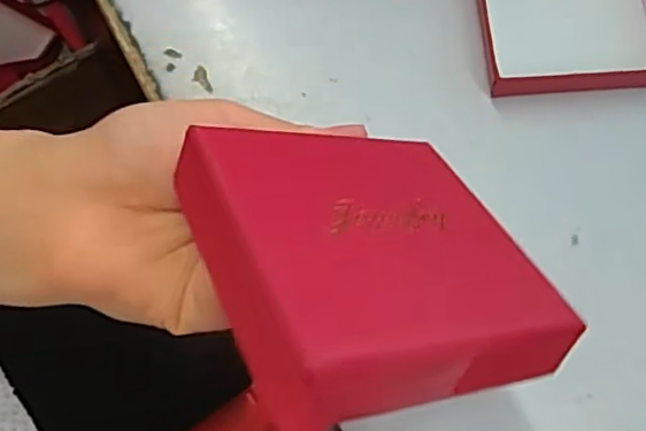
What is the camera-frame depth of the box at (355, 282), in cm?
19.1
